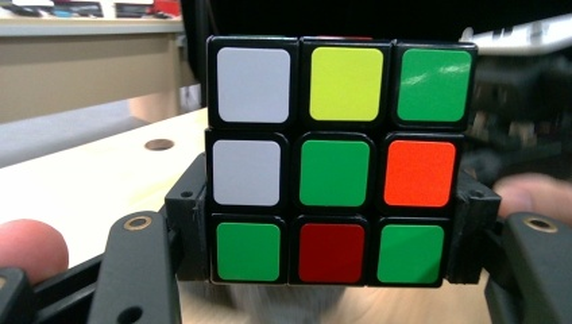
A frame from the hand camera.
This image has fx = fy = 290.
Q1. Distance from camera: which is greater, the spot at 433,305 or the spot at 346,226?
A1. the spot at 433,305

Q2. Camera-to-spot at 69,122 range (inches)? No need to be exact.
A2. 75 inches

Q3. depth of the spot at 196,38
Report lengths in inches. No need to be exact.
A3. 59 inches

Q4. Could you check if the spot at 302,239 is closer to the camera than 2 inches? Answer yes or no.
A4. no

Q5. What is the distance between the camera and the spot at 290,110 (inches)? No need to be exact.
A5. 3 inches

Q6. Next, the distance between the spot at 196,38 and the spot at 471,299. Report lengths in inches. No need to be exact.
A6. 62 inches

